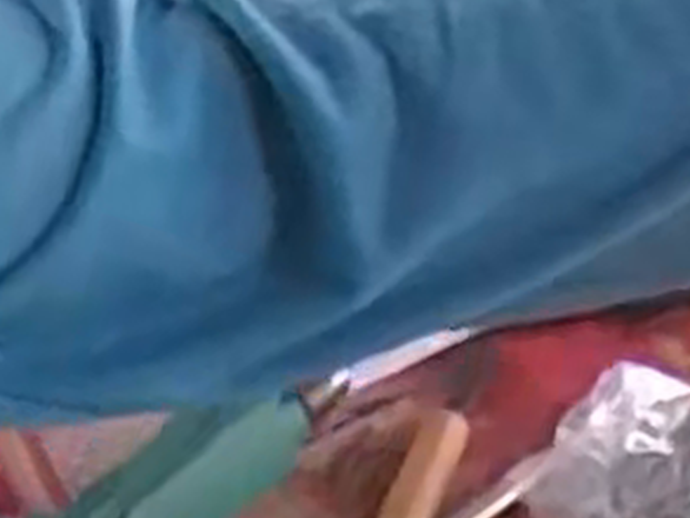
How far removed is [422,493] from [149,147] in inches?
24.61

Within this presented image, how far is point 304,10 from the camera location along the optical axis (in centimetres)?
36.5

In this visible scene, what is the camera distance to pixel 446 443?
95.5 centimetres

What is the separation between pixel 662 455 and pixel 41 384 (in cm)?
61.0

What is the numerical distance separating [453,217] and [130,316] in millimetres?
75

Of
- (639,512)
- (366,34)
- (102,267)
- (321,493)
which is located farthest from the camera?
(321,493)

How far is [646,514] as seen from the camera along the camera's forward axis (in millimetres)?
898

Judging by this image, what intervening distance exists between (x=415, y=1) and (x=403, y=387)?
0.711 m

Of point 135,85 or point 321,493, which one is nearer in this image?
point 135,85

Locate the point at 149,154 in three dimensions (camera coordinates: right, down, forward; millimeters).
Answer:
(-41, -22, 326)

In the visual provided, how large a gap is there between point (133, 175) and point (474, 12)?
9.3 centimetres

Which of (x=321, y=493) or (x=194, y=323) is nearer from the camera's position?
(x=194, y=323)

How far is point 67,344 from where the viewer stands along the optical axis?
1.116 ft

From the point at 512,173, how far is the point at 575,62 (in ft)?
0.096

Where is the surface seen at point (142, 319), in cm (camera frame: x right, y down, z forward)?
(-4.5, 1.3, 34.2)

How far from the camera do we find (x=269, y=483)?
3.201 ft

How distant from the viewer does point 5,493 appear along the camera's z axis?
1.048 metres

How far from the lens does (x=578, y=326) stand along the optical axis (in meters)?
1.108

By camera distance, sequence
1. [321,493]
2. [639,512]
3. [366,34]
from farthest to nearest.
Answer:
[321,493] > [639,512] > [366,34]

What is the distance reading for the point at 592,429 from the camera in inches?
35.06

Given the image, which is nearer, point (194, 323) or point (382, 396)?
point (194, 323)

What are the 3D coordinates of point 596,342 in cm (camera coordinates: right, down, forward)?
(17.8, 5.9, 110.6)

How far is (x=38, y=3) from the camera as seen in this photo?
33.0cm
